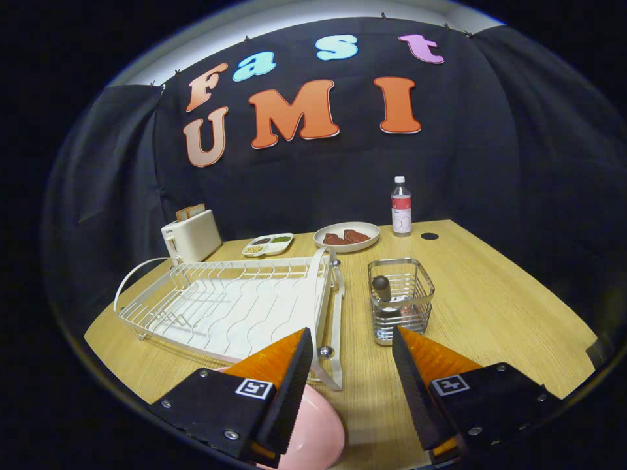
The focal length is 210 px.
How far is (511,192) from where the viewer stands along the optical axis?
581 mm

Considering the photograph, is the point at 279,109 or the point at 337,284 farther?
the point at 279,109

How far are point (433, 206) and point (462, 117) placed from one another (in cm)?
43.9

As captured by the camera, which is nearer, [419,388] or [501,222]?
[419,388]

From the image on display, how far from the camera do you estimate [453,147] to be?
0.592m

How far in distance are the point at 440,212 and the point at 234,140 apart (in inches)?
34.64

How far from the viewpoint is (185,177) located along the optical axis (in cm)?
86.3

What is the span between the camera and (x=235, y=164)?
0.792 metres

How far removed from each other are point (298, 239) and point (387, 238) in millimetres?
277

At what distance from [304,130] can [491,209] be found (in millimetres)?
813

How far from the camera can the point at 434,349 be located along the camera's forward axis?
86mm

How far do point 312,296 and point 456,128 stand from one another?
81.9 cm

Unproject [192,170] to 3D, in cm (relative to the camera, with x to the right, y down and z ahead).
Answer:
(-58.0, -34.2, 84.3)

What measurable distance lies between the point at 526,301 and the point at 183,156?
128.9cm

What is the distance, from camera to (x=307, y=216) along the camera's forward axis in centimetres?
80.8

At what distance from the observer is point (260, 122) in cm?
70.6

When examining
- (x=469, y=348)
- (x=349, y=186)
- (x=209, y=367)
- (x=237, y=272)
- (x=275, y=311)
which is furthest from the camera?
(x=349, y=186)

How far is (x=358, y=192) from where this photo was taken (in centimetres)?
73.6

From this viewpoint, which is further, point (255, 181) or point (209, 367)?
point (255, 181)

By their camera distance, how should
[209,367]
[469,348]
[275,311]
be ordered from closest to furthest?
[469,348], [209,367], [275,311]

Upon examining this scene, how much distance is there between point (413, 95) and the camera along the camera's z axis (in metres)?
0.553

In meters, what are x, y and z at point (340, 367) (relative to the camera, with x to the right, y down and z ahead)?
(0.023, 0.170, 0.195)

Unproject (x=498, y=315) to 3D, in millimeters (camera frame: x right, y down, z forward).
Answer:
(255, 132, 196)
